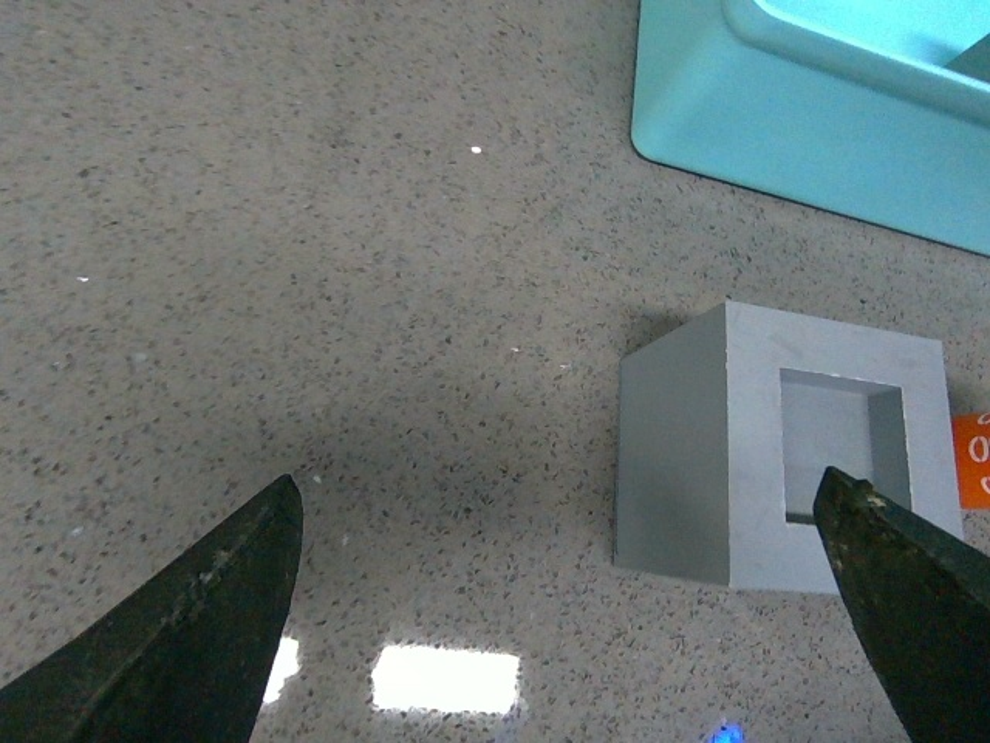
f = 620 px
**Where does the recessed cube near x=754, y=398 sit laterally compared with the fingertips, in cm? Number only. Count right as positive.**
+7.1

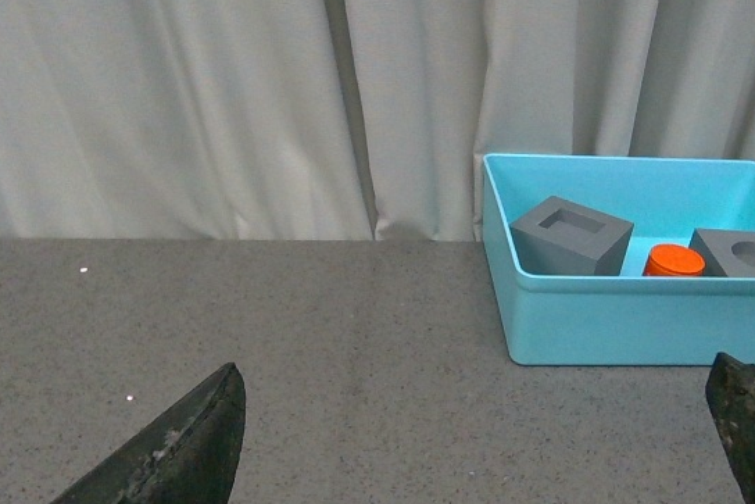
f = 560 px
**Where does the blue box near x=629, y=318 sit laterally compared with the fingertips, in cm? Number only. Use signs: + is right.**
+16.2

